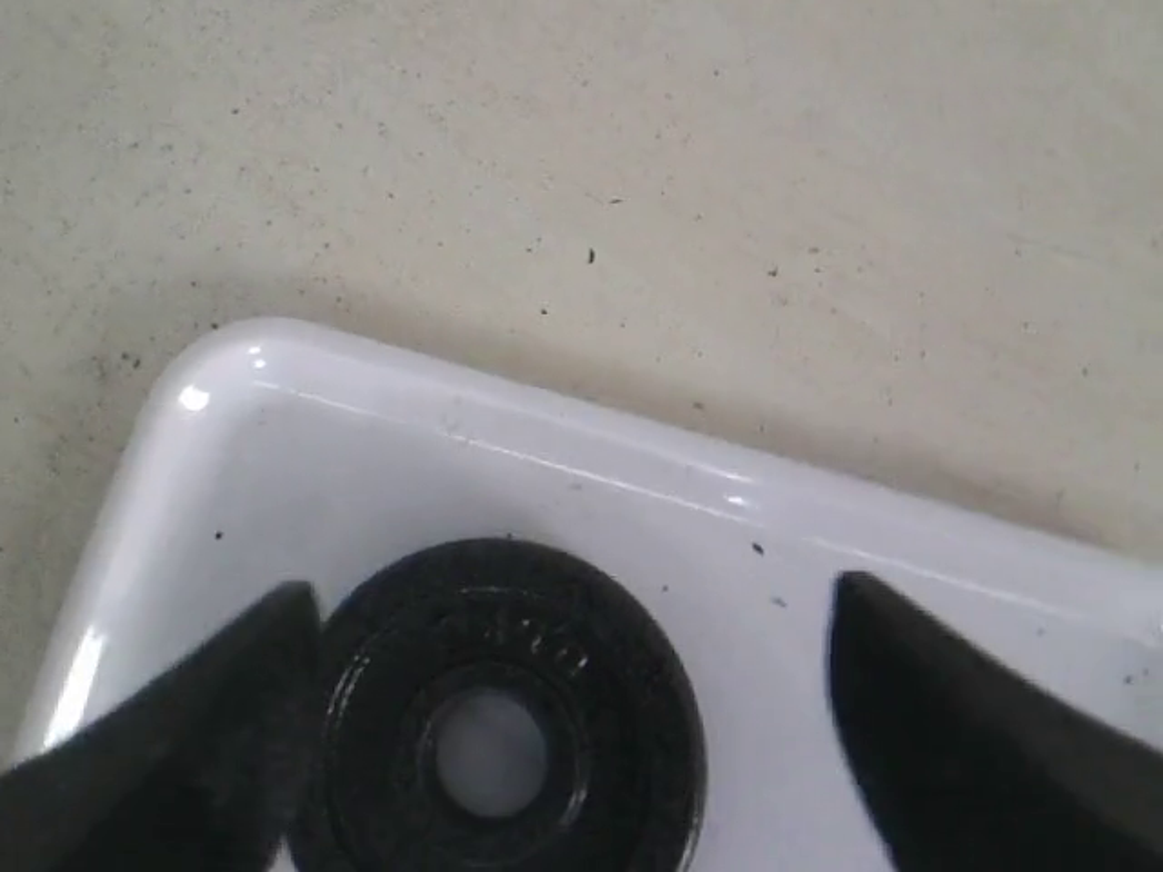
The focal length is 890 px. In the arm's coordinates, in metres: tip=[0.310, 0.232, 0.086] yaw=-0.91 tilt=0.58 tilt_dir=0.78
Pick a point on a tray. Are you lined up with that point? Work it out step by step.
Tray: at (453, 473)
Going straight down, the gripper lands at: (605, 629)
Error right in the image ≈ -0.038 m
Error up in the image ≈ 0.036 m
Image right, in the arm's axes = (cos(yaw), sin(yaw)) = (cos(-0.91), sin(-0.91)) = (0.614, -0.790)
Image up, in the arm's axes = (-sin(yaw), cos(yaw)) = (0.790, 0.614)
Move = error right × image right + error up × image up = -0.038 × (0.614, -0.790) + 0.036 × (0.790, 0.614) = (0.005, 0.052) m
Goal = tip + move = (0.310, 0.232) + (0.005, 0.052) = (0.315, 0.284) m
Length of the move = √(0.005² + 0.052²) = 0.052 m
Lined up (within 0.02 m)? 0.052 ≥ 0.02, so no
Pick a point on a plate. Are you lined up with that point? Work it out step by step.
Plate: at (500, 727)
Going straight down, the gripper lands at: (605, 629)
Error right in the image ≈ -0.024 m
Error up in the image ≈ -0.022 m
Image right, in the arm's axes = (cos(yaw), sin(yaw)) = (cos(-0.91), sin(-0.91)) = (0.614, -0.790)
Image up, in the arm's axes = (-sin(yaw), cos(yaw)) = (0.790, 0.614)
Move = error right × image right + error up × image up = -0.024 × (0.614, -0.790) + (-0.022) × (0.790, 0.614) = (-0.032, 0.005) m
Goal = tip + move = (0.310, 0.232) + (-0.032, 0.005) = (0.278, 0.237) m
Length of the move = √((-0.032)² + 0.005²) = 0.032 m
Lined up (within 0.02 m)? 0.032 ≥ 0.02, so no
